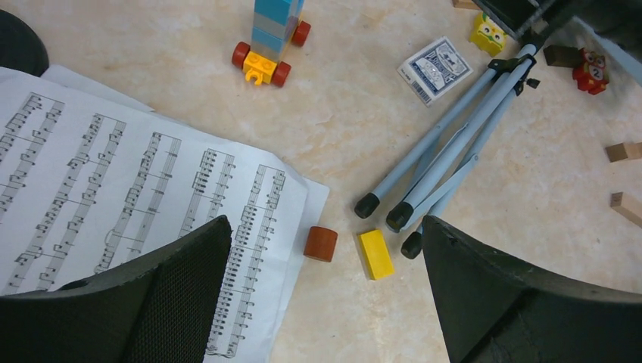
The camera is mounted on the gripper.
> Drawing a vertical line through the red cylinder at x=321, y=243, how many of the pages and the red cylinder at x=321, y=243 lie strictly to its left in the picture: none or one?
one
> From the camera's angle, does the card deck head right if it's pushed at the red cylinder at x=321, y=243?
no
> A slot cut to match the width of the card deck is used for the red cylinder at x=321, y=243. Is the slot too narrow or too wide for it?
too wide
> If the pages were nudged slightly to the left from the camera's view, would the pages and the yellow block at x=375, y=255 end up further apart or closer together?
further apart
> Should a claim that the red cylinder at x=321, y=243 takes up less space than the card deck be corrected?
no
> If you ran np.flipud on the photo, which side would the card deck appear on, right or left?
right
